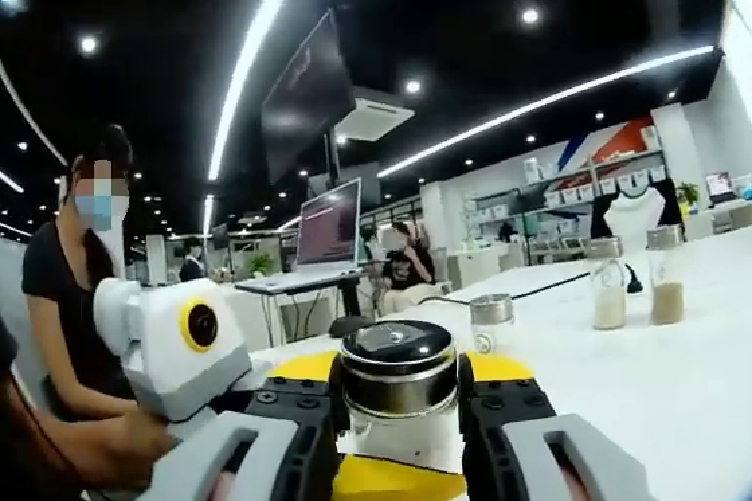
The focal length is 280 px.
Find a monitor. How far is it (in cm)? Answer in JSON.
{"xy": [331, 224], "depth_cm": 80.0}
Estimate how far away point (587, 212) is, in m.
4.066
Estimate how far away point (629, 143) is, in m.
3.592
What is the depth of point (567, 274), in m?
0.727
